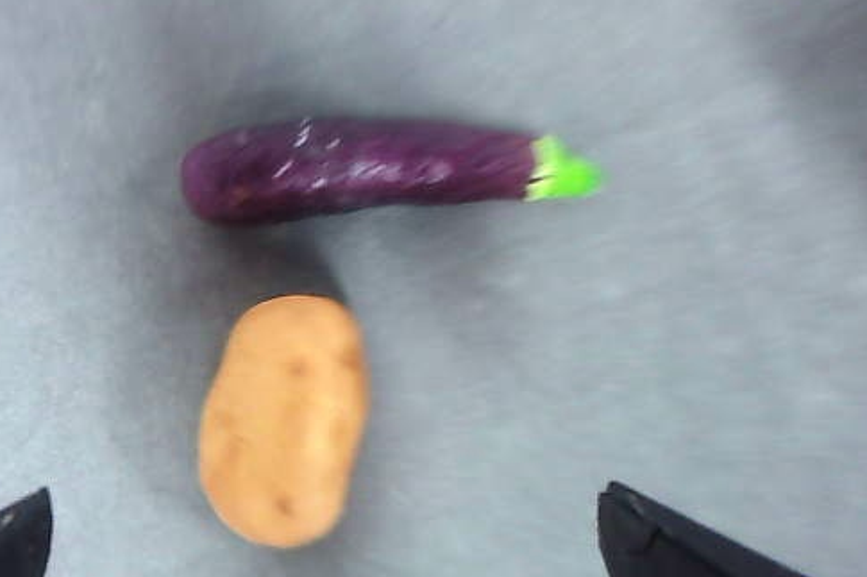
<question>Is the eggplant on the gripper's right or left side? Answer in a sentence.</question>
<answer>In the photo, the eggplant is found to the right of the gripper.</answer>
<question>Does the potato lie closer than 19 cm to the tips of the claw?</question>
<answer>Yes.</answer>
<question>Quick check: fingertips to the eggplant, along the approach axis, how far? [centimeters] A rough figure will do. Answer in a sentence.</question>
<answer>The forward distance from the fingertips along the gripper's pointing direction to the eggplant is 21 cm.</answer>
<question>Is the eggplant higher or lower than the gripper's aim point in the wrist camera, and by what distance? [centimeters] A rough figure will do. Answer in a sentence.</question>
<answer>In end-effector coordinates, the vertical delta from the gripper's pointing axis to the eggplant is 3 cm up.</answer>
